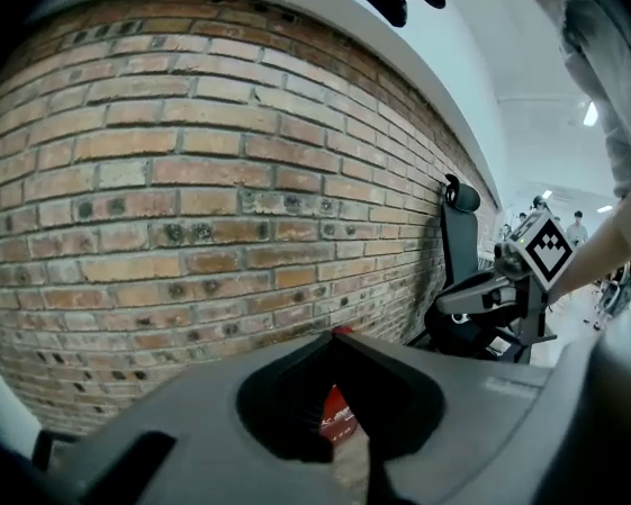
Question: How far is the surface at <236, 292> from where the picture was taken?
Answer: 366 millimeters

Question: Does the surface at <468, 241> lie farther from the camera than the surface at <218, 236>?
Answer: Yes

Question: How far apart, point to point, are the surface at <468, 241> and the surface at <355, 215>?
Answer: 690 millimeters

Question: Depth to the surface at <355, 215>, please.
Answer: 481 millimeters

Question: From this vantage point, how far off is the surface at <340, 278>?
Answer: 513 millimeters

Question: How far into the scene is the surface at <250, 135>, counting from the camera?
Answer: 297 millimeters

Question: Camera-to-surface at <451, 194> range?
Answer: 643 millimeters

